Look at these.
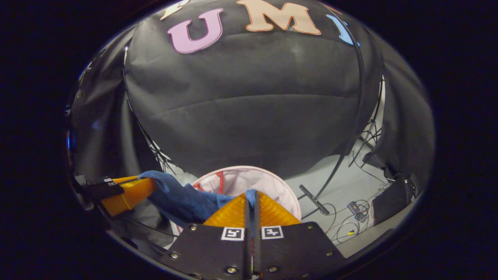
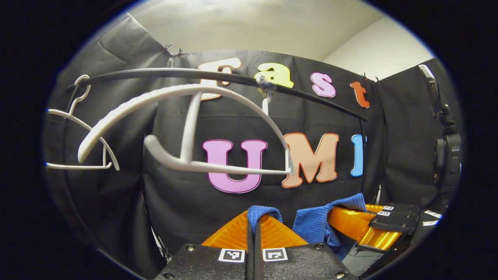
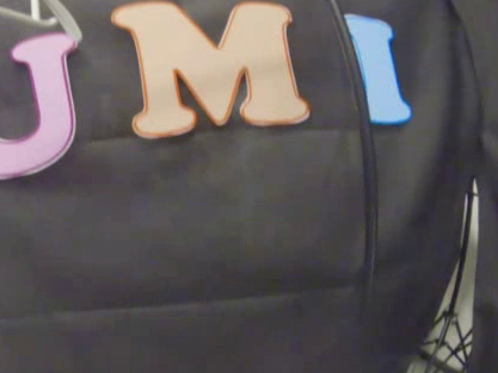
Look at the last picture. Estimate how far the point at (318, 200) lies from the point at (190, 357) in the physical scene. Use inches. The distance is about 17.4 inches.
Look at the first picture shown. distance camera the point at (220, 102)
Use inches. 19.8 inches or so.
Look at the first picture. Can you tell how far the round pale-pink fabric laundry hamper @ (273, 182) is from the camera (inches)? Approximately 16.1 inches.
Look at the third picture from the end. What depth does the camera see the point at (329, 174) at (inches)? Looks like 36.6 inches.
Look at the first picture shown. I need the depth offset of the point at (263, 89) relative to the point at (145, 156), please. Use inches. Looks like -3.9 inches.
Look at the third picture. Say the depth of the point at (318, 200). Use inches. Approximately 30.4 inches.
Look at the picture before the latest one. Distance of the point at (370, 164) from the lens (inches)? Looks like 24.6 inches.
